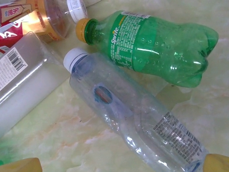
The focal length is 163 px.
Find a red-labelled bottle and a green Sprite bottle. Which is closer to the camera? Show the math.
Red-labelled bottle: pixel (22, 17), depth ≈ 19.2 cm
Green Sprite bottle: pixel (163, 42), depth ≈ 15.1 cm
Compare the depths: 15.1 < 19.2
Closer: green Sprite bottle
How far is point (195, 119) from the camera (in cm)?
18.7
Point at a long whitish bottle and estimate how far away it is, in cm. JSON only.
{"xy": [13, 87], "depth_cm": 17.7}
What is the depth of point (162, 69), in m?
0.161
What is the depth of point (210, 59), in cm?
19.7
